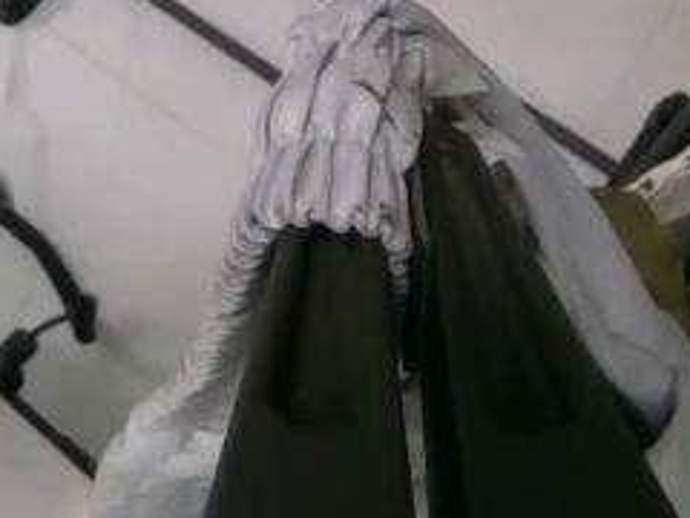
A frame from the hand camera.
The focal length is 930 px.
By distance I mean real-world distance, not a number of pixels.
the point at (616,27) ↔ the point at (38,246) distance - 749 millimetres
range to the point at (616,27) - 1166 millimetres
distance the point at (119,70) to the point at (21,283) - 283 millimetres
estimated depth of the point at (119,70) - 1107 millimetres
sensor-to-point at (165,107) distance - 1094 millimetres
